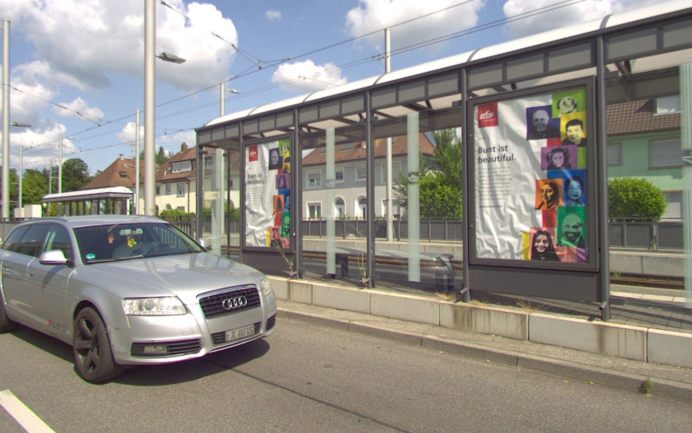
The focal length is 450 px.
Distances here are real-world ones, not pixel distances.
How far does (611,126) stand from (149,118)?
928 centimetres

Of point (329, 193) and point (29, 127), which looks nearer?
point (329, 193)

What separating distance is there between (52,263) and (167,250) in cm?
119

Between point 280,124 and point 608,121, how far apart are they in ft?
15.0

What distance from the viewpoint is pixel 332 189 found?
6.59m

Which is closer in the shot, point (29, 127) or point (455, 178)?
point (29, 127)

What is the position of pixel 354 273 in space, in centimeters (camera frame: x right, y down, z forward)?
(12, 88, 728)

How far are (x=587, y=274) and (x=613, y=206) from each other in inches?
26.5

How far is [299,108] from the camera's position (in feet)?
22.7

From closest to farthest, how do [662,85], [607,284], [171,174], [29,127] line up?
1. [607,284]
2. [662,85]
3. [29,127]
4. [171,174]

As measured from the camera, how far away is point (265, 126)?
24.5 ft

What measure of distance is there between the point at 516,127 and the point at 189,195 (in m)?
53.0

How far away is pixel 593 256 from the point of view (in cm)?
451

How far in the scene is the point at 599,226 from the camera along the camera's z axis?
4428 mm

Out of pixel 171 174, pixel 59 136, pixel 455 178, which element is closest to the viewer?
pixel 455 178

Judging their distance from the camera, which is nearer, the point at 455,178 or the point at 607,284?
the point at 607,284

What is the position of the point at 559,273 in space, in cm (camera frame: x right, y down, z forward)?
(213, 55, 466)

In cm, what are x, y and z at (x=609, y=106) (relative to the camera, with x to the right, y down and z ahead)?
(249, -102, 442)

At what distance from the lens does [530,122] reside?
489 cm

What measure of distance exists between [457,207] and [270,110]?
867 inches

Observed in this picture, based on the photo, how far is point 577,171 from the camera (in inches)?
181

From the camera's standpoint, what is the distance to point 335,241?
657 centimetres

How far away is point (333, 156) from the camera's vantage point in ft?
21.6
